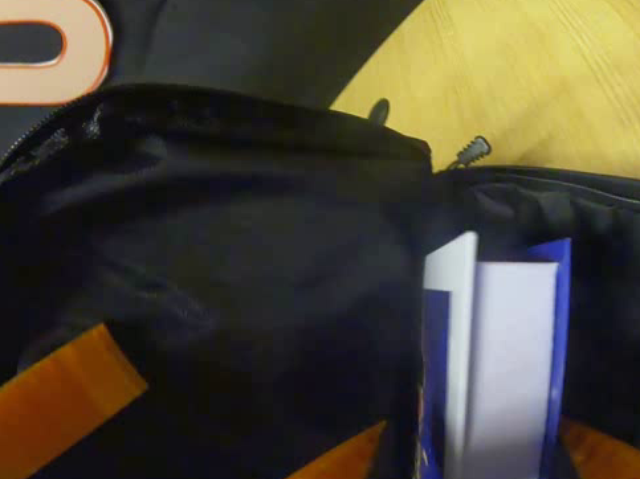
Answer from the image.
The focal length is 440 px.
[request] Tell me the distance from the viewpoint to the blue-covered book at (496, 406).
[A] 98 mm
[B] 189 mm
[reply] A
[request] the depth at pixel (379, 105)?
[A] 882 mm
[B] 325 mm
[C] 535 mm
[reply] C
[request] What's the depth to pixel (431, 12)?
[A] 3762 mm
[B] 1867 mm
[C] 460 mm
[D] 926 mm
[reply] C
